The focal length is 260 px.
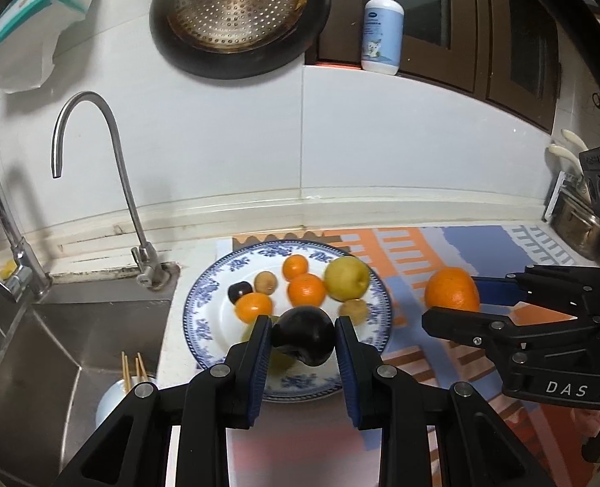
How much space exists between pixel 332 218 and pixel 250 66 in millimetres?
257

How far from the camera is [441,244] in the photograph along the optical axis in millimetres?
373

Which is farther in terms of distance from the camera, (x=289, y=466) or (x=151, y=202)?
(x=151, y=202)

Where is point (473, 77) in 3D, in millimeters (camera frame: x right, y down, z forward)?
(353, -350, 357)

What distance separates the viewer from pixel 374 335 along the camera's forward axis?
8.90 inches

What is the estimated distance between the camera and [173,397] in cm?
6.7

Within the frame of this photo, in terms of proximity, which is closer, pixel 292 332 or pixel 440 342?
pixel 292 332

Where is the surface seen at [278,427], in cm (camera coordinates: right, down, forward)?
(-1.7, 14.2, 16.2)

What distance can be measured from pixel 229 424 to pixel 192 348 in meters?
0.169

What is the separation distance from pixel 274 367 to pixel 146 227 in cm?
30.4

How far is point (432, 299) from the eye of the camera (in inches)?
5.34

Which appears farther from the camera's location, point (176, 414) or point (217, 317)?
point (217, 317)

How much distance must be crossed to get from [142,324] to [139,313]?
0.066 ft

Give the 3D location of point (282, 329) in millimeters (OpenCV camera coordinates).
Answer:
(-8, 40, 115)

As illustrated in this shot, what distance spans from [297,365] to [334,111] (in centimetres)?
31.7

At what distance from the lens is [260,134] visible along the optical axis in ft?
1.078

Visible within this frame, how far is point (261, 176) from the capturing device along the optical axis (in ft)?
1.196

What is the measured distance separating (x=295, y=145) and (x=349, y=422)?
336 millimetres

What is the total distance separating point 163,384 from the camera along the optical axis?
186mm

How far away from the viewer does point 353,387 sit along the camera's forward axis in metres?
0.075

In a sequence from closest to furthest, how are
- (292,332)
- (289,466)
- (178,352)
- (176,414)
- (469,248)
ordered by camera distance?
(176,414) < (292,332) < (289,466) < (178,352) < (469,248)

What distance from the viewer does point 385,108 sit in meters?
0.329

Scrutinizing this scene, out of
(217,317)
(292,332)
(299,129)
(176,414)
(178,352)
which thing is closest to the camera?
(176,414)
